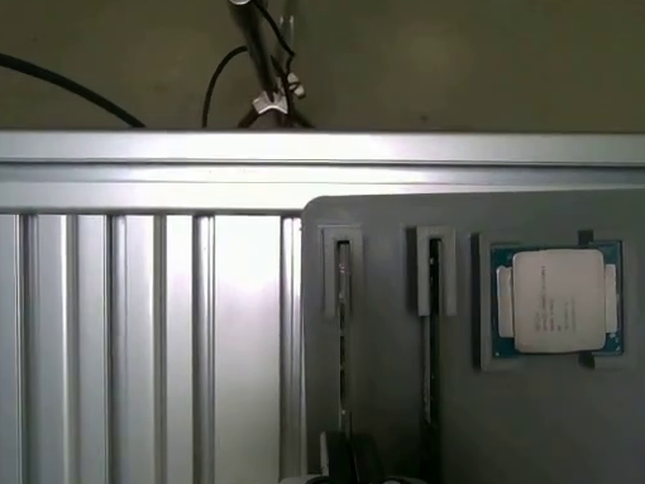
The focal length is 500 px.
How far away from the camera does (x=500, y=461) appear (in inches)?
8.50

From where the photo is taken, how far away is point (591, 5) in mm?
1112

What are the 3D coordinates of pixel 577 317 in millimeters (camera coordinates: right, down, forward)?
(104, 31, 204)

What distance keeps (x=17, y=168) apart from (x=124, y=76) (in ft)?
3.141

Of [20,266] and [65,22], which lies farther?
[65,22]

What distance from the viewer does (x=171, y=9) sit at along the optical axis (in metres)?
1.084

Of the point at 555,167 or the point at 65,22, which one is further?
the point at 65,22

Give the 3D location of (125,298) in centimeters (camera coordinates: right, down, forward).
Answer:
(-8.9, 2.6, 22.3)

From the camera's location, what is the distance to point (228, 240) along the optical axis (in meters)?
0.225

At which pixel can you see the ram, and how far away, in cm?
(342, 286), 19.6 cm

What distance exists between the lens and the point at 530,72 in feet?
3.615

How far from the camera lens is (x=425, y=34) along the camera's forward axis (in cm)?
110.0

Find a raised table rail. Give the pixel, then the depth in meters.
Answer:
[309,147], 0.225 meters

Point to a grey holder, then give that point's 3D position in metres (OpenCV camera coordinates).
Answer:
[385,381], at (0.027, 0.060, 0.215)

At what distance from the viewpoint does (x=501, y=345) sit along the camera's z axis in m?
0.207

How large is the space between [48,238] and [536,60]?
1.132 m

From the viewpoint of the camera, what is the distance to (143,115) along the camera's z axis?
3.513 feet

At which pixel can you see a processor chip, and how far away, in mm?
(555, 300), 204 mm

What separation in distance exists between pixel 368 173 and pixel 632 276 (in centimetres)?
11.8

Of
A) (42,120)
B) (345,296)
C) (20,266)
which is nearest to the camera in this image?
(345,296)

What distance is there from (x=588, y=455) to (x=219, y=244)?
0.619ft
